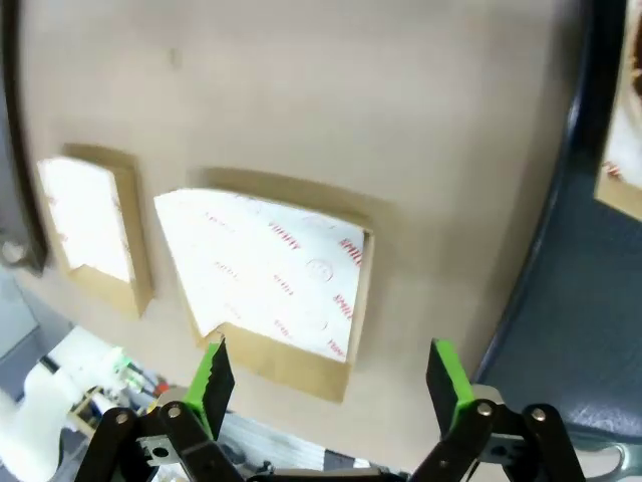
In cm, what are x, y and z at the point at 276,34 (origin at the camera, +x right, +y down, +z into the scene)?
(-2.5, -11.6, 17.2)

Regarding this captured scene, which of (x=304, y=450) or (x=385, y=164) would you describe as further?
(x=304, y=450)

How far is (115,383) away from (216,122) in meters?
0.691

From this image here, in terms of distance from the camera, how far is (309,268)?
23.7 cm

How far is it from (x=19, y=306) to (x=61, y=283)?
410.3 centimetres

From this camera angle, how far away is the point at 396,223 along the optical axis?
7.88 inches

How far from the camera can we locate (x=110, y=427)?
79 mm

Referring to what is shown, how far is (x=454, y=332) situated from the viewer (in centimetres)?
22.1

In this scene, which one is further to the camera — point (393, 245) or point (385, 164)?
point (393, 245)

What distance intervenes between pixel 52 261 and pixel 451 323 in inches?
18.72

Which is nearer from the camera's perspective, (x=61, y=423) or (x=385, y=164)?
(x=385, y=164)

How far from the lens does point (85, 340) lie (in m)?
0.605

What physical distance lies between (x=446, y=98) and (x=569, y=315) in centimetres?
14.3

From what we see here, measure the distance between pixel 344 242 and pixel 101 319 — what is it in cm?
36.2

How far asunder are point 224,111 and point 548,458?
0.225m

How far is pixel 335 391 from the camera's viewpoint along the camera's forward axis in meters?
0.253

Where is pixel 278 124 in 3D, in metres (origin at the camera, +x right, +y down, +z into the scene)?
(-0.025, -0.071, 0.197)

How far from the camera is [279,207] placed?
199mm

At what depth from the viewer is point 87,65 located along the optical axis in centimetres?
22.5

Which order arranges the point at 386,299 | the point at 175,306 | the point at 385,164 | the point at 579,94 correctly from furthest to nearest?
the point at 175,306, the point at 386,299, the point at 385,164, the point at 579,94

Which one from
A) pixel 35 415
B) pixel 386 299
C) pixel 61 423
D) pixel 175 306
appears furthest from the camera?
pixel 61 423

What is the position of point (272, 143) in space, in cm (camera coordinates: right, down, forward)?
(-2.9, -6.2, 20.4)

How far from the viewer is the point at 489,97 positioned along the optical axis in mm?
151
